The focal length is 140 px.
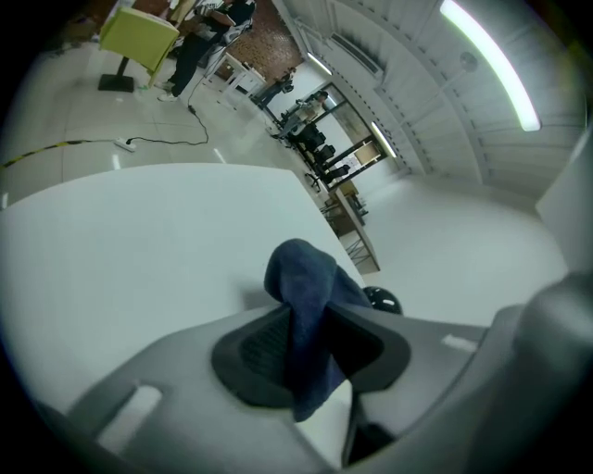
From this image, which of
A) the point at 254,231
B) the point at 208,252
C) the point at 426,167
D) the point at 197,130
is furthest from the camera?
the point at 426,167

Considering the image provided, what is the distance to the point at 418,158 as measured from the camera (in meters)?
2.514

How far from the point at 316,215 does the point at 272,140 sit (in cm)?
336.6

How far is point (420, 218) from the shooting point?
1.676 meters

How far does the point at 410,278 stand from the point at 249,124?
356.1cm

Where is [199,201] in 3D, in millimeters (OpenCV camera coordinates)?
(-100, -33, 115)

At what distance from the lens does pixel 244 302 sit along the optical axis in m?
0.109

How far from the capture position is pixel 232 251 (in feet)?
0.408

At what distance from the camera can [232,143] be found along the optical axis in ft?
5.104

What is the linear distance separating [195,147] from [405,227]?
8.947 feet

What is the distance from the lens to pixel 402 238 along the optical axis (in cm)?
161.0

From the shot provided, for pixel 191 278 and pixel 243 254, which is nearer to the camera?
pixel 191 278

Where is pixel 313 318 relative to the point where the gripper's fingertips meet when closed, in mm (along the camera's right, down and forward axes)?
(-1, 1, -25)

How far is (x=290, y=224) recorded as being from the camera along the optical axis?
248mm

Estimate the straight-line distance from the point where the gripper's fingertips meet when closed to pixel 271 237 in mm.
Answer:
104

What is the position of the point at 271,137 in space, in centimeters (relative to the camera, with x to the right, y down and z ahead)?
(-74.7, -235.7, 290.5)

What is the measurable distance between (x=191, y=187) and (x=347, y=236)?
2806 mm

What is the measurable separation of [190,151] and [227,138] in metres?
0.769

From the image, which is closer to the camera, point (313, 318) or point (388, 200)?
point (313, 318)

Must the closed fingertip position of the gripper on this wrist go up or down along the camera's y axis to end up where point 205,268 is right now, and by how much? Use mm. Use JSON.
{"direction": "up", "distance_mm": 28}

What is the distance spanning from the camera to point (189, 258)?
0.288ft

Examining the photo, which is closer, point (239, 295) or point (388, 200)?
point (239, 295)

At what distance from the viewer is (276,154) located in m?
2.659

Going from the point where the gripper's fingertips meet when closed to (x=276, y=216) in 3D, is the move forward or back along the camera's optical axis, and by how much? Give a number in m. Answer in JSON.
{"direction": "forward", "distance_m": 0.112}

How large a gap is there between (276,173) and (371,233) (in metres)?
2.285

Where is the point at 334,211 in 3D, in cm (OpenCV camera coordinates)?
(69.6, -54.6, 308.7)

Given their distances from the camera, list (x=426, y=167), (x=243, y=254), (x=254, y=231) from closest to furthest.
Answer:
(x=243, y=254) → (x=254, y=231) → (x=426, y=167)
